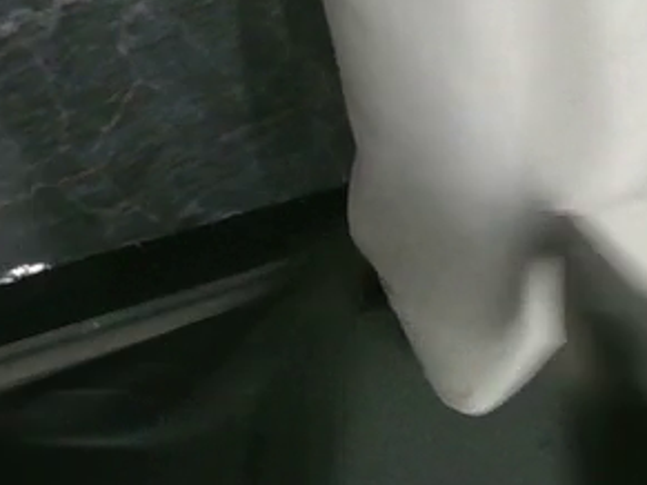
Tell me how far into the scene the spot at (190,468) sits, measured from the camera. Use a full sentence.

In this image, the depth of the spot at (190,468) is roughly 6.3 cm.

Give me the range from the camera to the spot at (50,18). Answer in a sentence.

The distance between the camera and the spot at (50,18) comes out to 11.6 cm.

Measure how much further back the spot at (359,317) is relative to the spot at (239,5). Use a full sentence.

Behind the spot at (239,5), at a greater camera distance, sits the spot at (359,317), by 3.1 cm.

